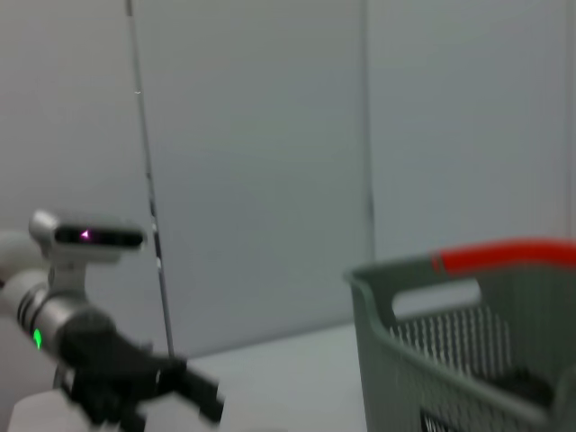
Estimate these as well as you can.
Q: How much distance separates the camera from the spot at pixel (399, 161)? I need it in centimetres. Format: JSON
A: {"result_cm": 87.2}
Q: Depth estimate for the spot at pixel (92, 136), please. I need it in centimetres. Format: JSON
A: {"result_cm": 80.4}
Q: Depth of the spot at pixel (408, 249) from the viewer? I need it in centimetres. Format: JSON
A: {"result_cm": 87.8}
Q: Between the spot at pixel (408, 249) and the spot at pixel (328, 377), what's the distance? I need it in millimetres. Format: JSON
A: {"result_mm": 250}
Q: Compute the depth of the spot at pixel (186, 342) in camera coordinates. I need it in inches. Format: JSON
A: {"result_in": 35.1}
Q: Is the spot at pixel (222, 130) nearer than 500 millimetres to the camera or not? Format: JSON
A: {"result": false}
